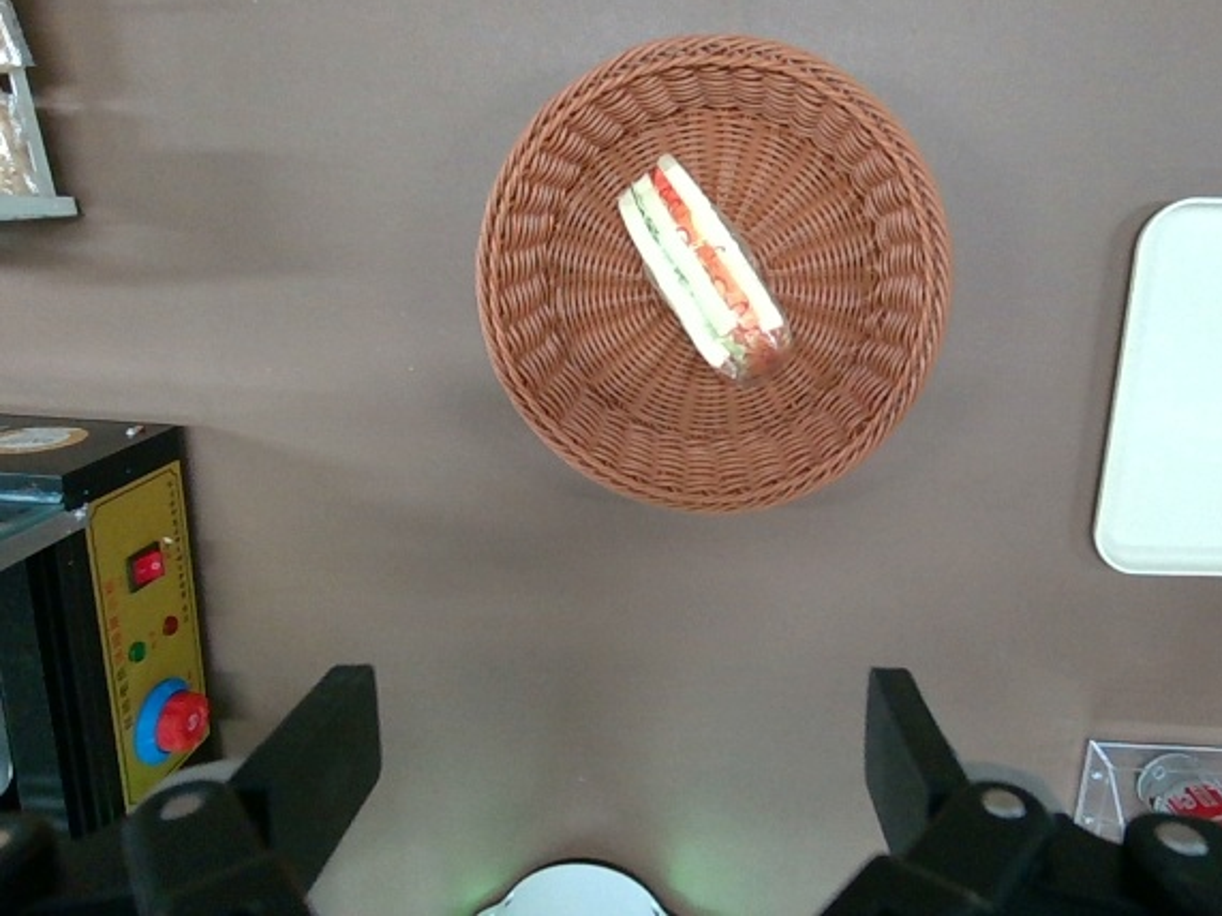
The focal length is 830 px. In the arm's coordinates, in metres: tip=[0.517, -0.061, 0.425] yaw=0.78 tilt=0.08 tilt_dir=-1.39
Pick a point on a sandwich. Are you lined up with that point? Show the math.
Sandwich: pixel (703, 270)
Spot straight below the gripper: (695, 352)
Offset right in the picture ≈ 0.008 m
Offset up in the picture ≈ 0.059 m
Picture right, in the arm's axes = (cos(yaw), sin(yaw)) = (cos(0.78), sin(0.78)) = (0.711, 0.703)
Picture up, in the arm's axes = (-sin(yaw), cos(yaw)) = (-0.703, 0.711)
Move = offset right × picture right + offset up × picture up = 0.008 × (0.711, 0.703) + 0.059 × (-0.703, 0.711) = (-0.036, 0.048) m
Goal = tip + move = (0.517, -0.061) + (-0.036, 0.048) = (0.481, -0.013) m
Length of the move = √((-0.036)² + 0.048²) = 0.060 m
Lined up (within 0.02 m)? 0.060 ≥ 0.02, so no
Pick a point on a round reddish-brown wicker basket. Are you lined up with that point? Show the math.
Round reddish-brown wicker basket: pixel (568, 371)
Spot straight below the gripper: (695, 352)
Offset right in the picture ≈ -0.086 m
Offset up in the picture ≈ -0.012 m
Picture right, in the arm's axes = (cos(yaw), sin(yaw)) = (cos(0.78), sin(0.78)) = (0.711, 0.703)
Picture up, in the arm's axes = (-sin(yaw), cos(yaw)) = (-0.703, 0.711)
Move = offset right × picture right + offset up × picture up = -0.086 × (0.711, 0.703) + (-0.012) × (-0.703, 0.711) = (-0.053, -0.069) m
Goal = tip + move = (0.517, -0.061) + (-0.053, -0.069) = (0.464, -0.130) m
Length of the move = √((-0.053)² + (-0.069)²) = 0.087 m
Lined up (within 0.02 m)? 0.087 ≥ 0.02, so no
